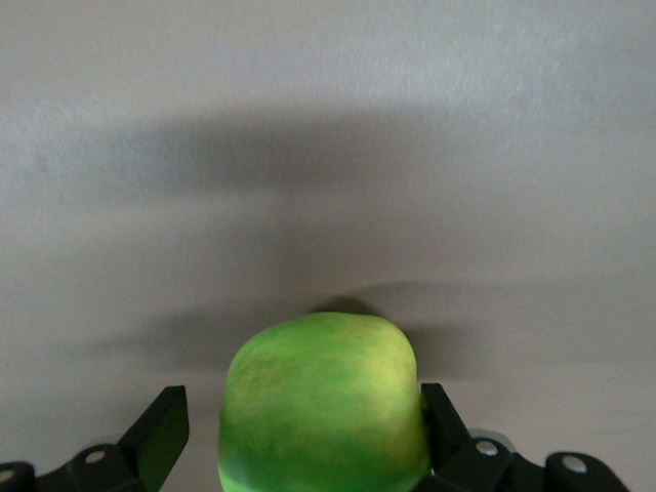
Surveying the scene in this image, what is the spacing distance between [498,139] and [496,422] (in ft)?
0.43

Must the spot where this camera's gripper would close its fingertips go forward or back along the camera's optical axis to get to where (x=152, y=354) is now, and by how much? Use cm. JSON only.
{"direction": "forward", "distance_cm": 2.9}

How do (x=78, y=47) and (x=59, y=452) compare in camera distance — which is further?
(x=59, y=452)

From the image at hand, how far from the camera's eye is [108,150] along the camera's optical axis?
16.3 centimetres

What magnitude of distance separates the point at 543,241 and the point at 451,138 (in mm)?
56

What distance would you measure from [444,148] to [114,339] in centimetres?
17.6

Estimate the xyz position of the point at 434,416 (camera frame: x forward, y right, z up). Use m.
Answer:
(0.127, 0.033, -0.054)

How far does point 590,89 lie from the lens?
5.53 inches

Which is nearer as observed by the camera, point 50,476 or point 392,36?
point 50,476

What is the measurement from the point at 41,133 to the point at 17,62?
0.090ft

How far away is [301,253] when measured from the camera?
17.0cm

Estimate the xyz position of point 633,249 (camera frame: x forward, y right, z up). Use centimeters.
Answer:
(15.6, 12.1, -0.1)

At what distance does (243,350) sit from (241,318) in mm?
39

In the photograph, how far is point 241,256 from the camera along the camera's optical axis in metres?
0.17

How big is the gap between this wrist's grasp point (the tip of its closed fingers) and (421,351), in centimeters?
5.6

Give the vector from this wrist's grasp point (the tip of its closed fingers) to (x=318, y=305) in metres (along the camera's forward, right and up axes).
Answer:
(0.013, 0.005, 0.034)

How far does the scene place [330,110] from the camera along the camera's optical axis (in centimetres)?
15.1

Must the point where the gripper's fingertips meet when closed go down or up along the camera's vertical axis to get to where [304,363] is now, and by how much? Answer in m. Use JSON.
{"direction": "up", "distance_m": 0.022}

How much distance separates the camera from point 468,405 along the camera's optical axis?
0.609 feet

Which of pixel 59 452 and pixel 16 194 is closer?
pixel 16 194

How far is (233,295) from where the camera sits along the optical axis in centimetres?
17.9

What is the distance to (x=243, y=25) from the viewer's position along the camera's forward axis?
0.474 feet

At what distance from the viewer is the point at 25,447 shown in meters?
0.22

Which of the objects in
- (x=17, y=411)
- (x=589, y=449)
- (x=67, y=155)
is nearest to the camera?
(x=67, y=155)

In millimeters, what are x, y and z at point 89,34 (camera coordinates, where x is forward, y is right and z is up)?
(150, -92, 82)

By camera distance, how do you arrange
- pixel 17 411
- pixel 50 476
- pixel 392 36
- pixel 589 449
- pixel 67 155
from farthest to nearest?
pixel 17 411
pixel 589 449
pixel 67 155
pixel 392 36
pixel 50 476

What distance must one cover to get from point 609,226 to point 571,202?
0.060 ft
